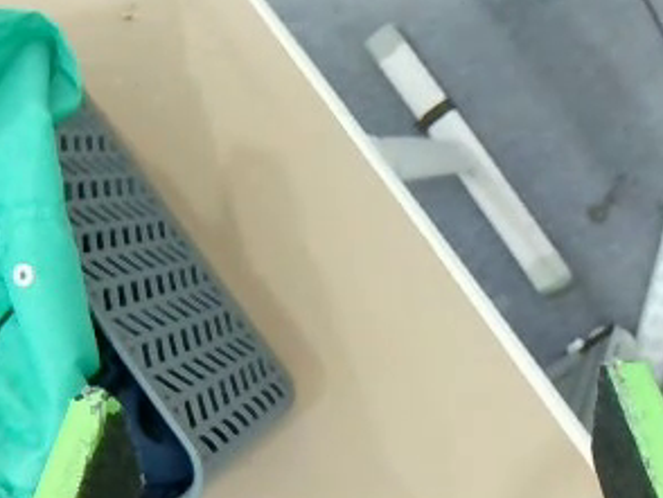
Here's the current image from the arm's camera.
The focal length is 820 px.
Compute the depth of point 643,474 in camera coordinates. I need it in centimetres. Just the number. 10.5
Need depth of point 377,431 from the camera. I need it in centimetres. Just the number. 47.7
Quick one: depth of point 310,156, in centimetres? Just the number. 47.0
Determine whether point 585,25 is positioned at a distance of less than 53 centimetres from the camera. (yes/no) No
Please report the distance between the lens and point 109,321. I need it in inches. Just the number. 15.2
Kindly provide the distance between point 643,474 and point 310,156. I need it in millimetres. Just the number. 379
